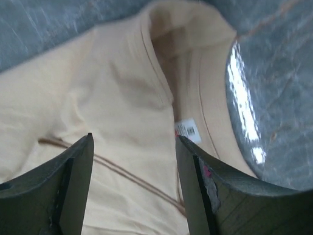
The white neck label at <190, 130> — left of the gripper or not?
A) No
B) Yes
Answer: A
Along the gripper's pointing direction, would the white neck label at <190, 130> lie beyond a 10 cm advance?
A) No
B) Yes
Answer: A
